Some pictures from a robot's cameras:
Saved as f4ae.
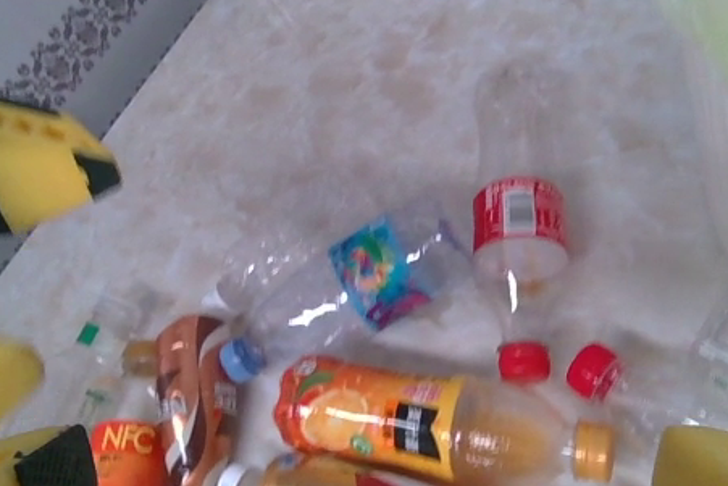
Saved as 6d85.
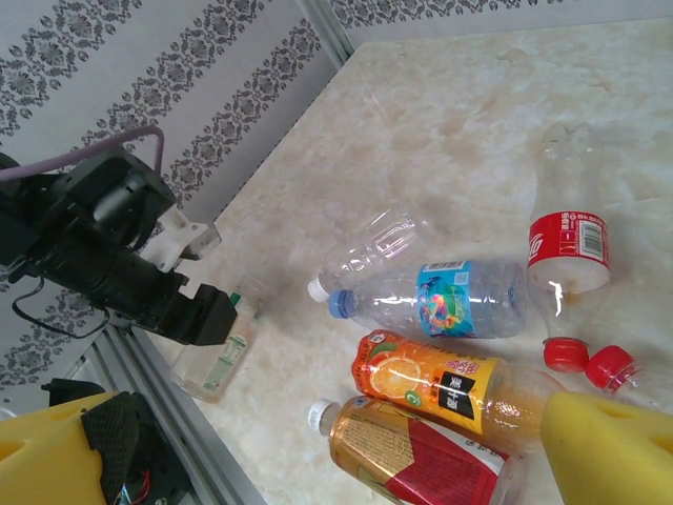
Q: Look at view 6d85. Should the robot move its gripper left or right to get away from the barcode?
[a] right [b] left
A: b
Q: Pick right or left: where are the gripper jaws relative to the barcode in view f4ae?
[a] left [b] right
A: a
